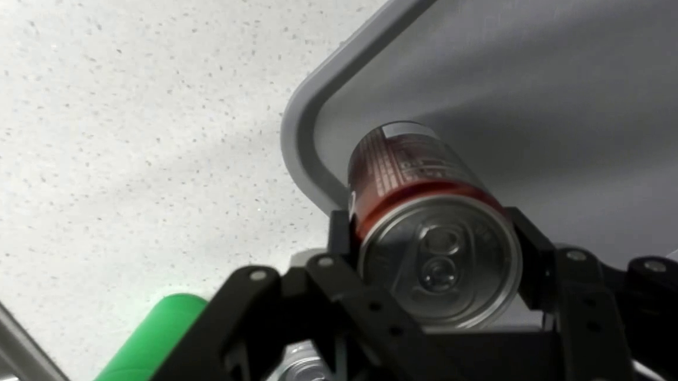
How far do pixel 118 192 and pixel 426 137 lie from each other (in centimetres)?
24.1

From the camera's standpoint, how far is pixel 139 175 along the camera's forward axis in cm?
31.2

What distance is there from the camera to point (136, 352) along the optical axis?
0.963 feet

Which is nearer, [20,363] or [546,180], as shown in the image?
[546,180]

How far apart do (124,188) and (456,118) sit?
243 mm

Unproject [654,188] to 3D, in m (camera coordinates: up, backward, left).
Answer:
(0.001, -0.303, -0.226)

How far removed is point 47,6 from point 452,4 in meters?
0.24

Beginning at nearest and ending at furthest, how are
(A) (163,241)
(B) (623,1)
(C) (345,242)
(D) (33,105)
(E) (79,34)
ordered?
(C) (345,242) < (B) (623,1) < (E) (79,34) < (D) (33,105) < (A) (163,241)

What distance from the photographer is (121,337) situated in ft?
1.26

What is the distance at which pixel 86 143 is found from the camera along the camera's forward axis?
30.2 cm

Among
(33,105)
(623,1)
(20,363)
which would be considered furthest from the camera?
(20,363)

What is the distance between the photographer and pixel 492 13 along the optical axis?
0.836 feet

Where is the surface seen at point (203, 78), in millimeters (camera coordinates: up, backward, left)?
(73, -280, 88)

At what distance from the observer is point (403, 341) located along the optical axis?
0.08 meters

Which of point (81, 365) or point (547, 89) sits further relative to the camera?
point (81, 365)

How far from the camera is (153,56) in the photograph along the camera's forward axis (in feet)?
0.90

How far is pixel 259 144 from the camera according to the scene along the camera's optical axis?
299mm

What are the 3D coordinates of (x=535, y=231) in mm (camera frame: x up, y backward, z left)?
(-14, -145, -67)

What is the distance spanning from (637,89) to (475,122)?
0.339ft

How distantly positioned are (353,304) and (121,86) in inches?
10.10

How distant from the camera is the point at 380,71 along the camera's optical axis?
0.893 feet

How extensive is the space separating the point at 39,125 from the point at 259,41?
166 mm

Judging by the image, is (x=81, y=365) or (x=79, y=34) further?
(x=81, y=365)
